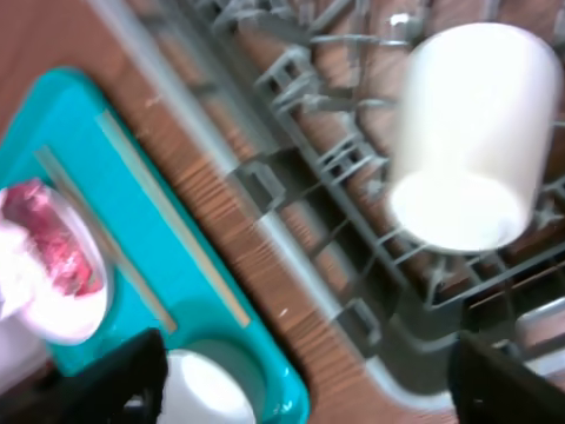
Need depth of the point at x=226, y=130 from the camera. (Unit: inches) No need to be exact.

8in

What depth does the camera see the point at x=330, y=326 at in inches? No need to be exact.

13in

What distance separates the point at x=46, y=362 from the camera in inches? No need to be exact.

21in

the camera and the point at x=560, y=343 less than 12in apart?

Yes

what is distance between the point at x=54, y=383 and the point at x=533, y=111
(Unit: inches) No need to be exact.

23in

